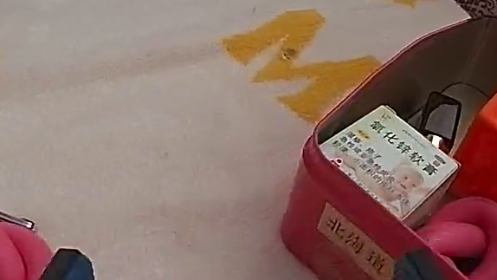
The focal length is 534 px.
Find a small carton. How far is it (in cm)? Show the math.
Pixel: (396, 161)
Endpoints: (349, 126), (437, 199)
Size in pixels = sqrt((437 - 349)**2 + (199 - 126)**2) = 114 px
Actual size ~ 4.7 cm
Depth = focal length * actual size / size in pixels = 534 * 4.7 / 114 = 22.0 cm
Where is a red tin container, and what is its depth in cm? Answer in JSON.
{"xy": [344, 243], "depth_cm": 19.6}
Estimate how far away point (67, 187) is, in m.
0.237
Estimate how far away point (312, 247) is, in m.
0.213
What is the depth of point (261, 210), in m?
0.242
